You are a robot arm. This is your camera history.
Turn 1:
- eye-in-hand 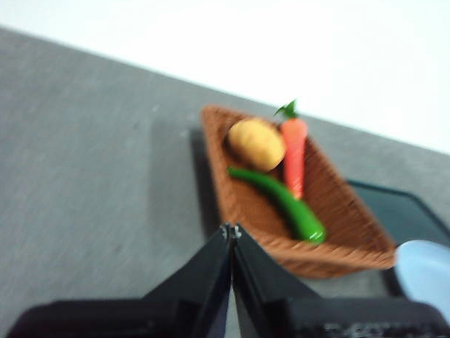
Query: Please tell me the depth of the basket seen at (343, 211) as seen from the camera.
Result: Depth: 0.415 m.
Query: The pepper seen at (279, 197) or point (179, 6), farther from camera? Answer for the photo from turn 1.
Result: Looks like point (179, 6).
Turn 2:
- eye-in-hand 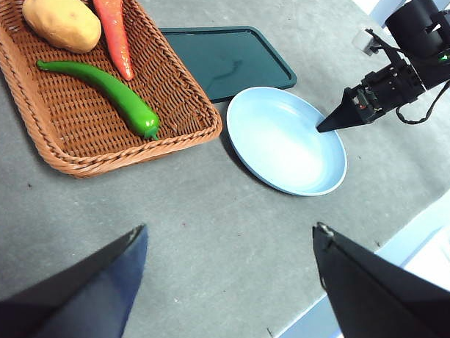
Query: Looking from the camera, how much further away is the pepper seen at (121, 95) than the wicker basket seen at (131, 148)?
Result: Approximately 0.070 m.
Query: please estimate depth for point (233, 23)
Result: It's 0.659 m away.
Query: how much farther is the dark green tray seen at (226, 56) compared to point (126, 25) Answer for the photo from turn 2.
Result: My estimate is 0.113 m.
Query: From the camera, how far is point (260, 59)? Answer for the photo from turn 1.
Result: Maybe 0.788 m.
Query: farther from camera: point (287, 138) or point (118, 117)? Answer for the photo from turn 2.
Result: Point (287, 138) is farther.
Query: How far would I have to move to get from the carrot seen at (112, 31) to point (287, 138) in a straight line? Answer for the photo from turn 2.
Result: That's roughly 0.289 m.
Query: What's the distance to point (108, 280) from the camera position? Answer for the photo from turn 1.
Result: Depth: 0.278 m.
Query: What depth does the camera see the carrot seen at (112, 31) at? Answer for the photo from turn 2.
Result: Roughly 0.433 m.
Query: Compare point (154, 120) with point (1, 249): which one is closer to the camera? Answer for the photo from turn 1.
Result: Point (1, 249) is closer to the camera.
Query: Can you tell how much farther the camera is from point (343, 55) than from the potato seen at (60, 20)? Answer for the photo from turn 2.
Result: Approximately 0.385 m.
